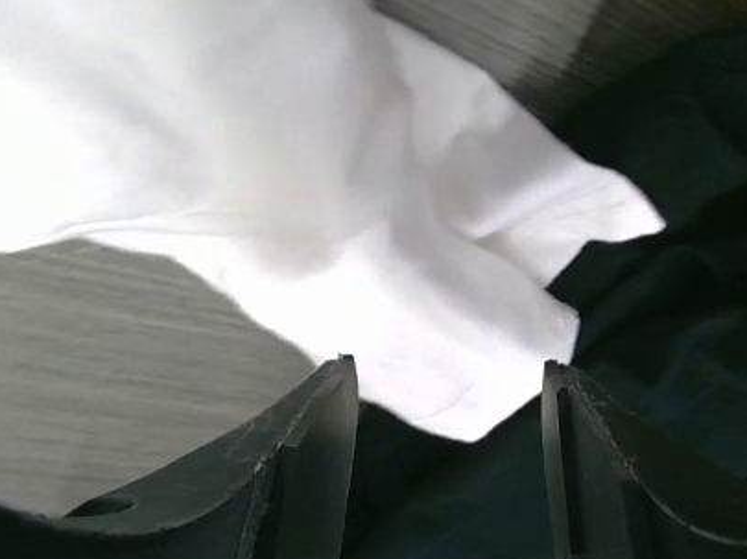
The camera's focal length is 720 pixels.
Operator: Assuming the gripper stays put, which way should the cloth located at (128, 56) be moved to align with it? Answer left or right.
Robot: Right
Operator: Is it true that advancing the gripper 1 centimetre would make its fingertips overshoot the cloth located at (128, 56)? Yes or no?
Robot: No
